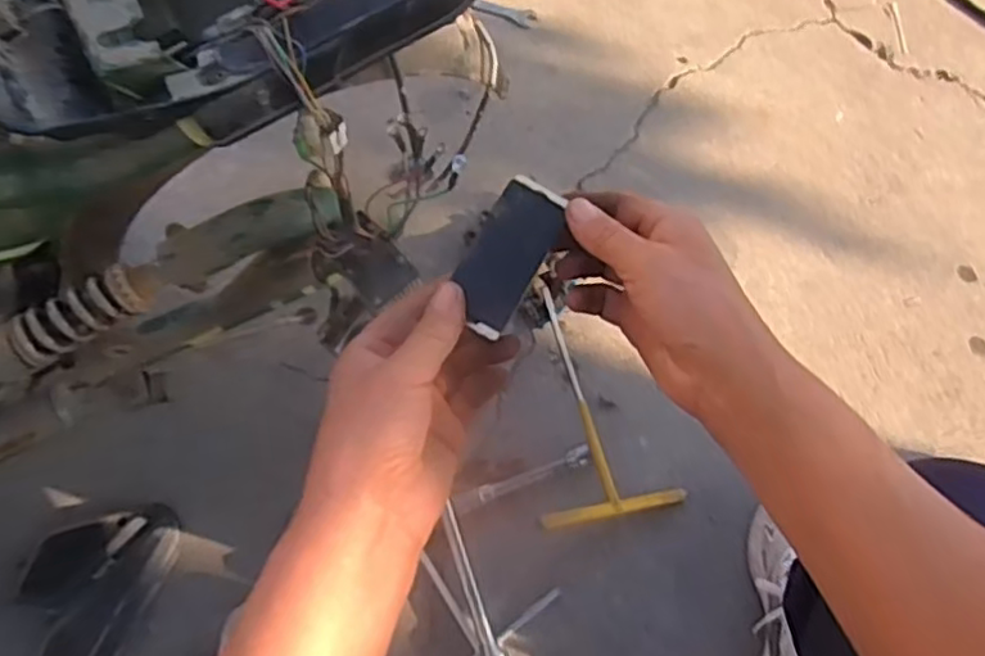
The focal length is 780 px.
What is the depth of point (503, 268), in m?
0.403
